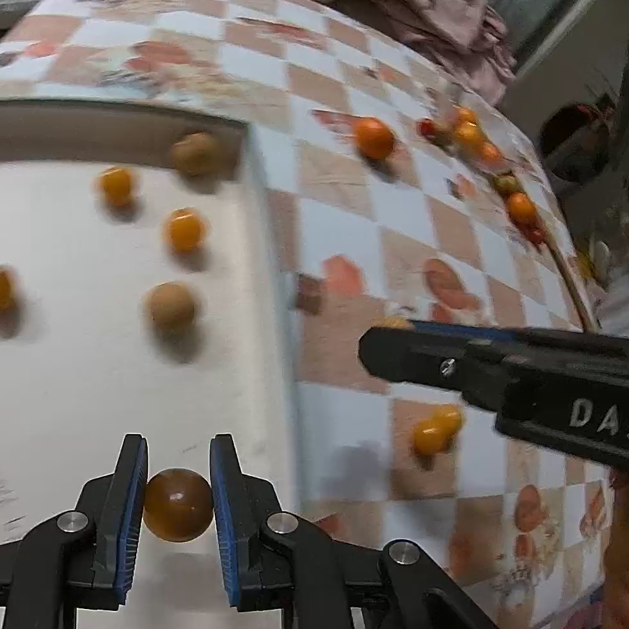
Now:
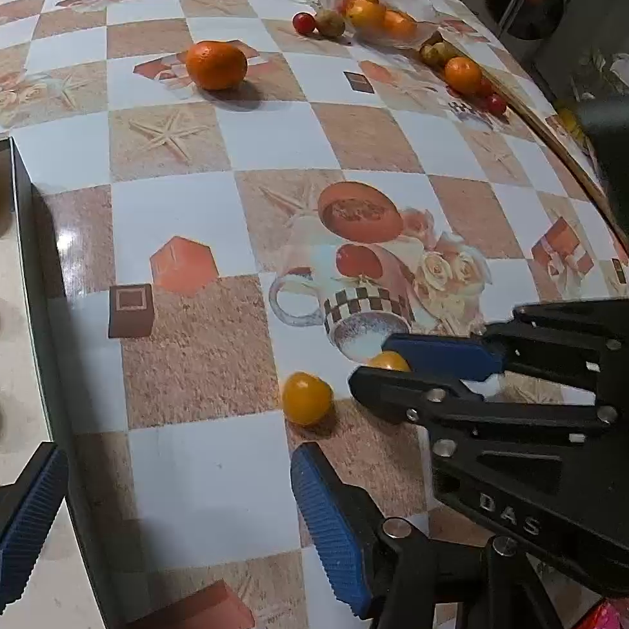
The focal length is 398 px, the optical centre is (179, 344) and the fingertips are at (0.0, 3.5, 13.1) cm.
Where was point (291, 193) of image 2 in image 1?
[408, 255]
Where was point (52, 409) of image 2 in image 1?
[282, 350]
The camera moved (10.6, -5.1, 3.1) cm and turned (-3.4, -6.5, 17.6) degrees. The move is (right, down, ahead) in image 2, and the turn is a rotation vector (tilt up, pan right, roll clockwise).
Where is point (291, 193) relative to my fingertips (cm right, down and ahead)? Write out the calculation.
Match in image 1: (408, 255)
Lens distortion: too large to triangulate
Depth ≈ 19.6 cm
Right of the camera ≈ 6.0 cm
Down from the camera ≈ -8.0 cm
Offset = (right, down, depth) - fingertips = (6.0, -8.0, 19.6) - (0.0, 3.5, 13.1) = (6.0, -11.5, 6.5) cm
If I closed now, would that point be between the fingertips? no
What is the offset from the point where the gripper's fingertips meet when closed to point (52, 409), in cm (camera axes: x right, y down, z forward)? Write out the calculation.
Match in image 1: (282, 350)
Lens distortion: small
With the camera's turn undone = (282, 350) rotated by (3.4, 6.5, -17.6) degrees = (325, 287)
Shift in x = 325 - 52 = 273 px
Pixels from centre = 325 - 179 = 146 px
Depth = (focal length · move right - pixels from centre · move ahead) / shift = (398 · 10.6 - 146 · 3.1) / 273 = (4218.8 - 452.6) / 273 = 3766.2 / 273 = 13.8 cm
Right of the camera ≈ -4.6 cm
Down from the camera ≈ 2.4 cm
Offset = (right, down, depth) - fingertips = (-4.6, 2.4, 13.8) - (0.0, 3.5, 13.1) = (-4.6, -1.1, 0.7) cm
If I closed now, would that point be between the fingertips? maybe
